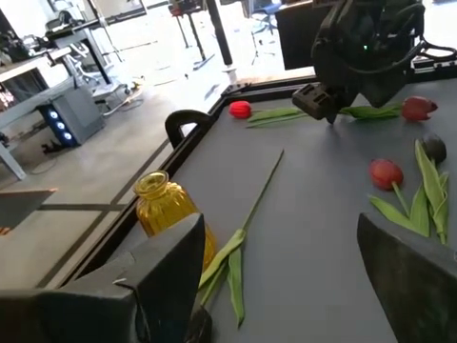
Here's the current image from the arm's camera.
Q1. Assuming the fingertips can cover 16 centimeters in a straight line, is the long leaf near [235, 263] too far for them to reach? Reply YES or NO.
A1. YES

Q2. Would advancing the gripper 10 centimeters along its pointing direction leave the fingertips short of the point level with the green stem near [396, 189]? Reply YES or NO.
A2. YES

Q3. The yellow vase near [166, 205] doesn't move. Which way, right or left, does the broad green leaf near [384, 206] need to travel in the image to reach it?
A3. left

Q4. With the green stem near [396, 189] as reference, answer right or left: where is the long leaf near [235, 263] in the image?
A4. left

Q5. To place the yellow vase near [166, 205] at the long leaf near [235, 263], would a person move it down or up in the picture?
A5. down

